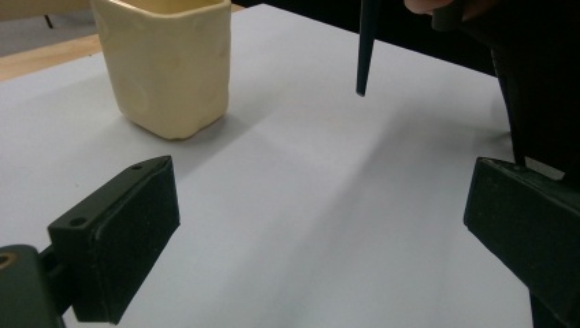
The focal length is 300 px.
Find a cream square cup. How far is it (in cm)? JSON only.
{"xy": [163, 37], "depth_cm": 20.4}
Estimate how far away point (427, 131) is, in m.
0.350
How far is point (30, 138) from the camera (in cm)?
24.9
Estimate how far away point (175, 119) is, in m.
0.249
